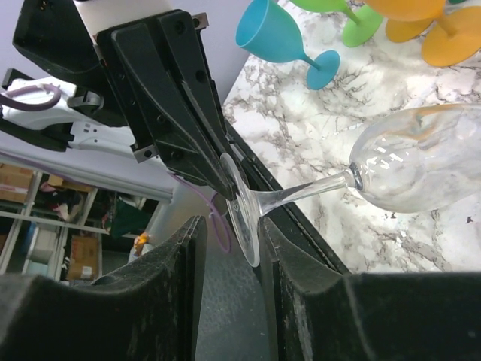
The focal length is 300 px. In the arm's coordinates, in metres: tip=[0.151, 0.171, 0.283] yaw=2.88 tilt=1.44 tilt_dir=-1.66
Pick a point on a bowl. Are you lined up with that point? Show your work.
Bowl: at (421, 158)
Where the gripper would land if lowered vertically: (452, 276)
Offset right in the picture ~ 0.066 m, ignoring height (the point only appears left of the landing spot because of the viewpoint)
Offset up in the picture ~ 0.035 m
Picture right, in the arm's axes = (cos(yaw), sin(yaw)) = (cos(2.88), sin(2.88)) = (-0.966, 0.259)
Picture up, in the arm's axes = (-sin(yaw), cos(yaw)) = (-0.259, -0.966)
Move = offset right * picture right + offset up * picture up = 0.066 * (-0.966, 0.259) + 0.035 * (-0.259, -0.966) = (-0.073, -0.017) m
Target = tip + move = (0.151, 0.171) + (-0.073, -0.017) = (0.078, 0.154) m
Distance to move = sqrt((-0.073)**2 + (-0.017)**2) = 0.075 m
Lined up (within 0.02 m)? 0.075 >= 0.02, so no
